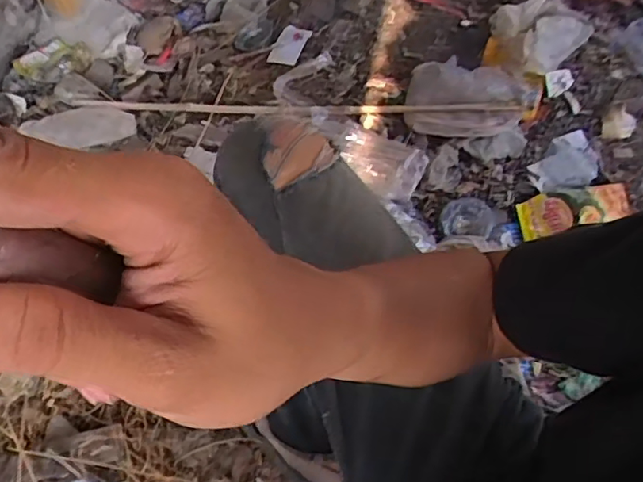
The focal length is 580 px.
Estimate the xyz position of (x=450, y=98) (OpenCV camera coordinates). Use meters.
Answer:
(0.248, -0.273, 1.116)

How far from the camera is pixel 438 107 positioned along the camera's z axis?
1.117m

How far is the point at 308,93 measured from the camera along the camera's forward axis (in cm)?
117.1

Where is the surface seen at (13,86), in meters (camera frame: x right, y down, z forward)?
(-0.629, -0.315, 1.191)

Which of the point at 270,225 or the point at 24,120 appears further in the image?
the point at 24,120

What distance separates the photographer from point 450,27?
1208 millimetres

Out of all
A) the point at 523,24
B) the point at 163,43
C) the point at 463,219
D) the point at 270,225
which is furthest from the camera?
the point at 163,43

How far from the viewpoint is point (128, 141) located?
3.844 ft

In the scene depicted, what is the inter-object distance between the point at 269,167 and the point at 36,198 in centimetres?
38.8

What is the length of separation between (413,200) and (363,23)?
0.447m

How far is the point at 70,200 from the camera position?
0.139m

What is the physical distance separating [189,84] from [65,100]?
0.836 ft

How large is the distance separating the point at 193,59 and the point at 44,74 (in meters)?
0.312

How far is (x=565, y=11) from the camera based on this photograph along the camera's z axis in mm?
1181

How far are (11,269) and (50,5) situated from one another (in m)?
1.361

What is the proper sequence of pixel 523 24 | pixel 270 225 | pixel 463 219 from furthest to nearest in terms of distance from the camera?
pixel 523 24
pixel 463 219
pixel 270 225

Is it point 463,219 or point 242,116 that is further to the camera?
point 242,116

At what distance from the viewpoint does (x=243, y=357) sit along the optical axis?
0.170 metres

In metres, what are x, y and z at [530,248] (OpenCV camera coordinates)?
(0.138, 0.005, 0.384)

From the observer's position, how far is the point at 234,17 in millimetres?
1321

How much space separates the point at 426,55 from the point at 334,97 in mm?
205

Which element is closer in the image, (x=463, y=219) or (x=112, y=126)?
(x=463, y=219)

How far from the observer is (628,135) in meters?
1.048
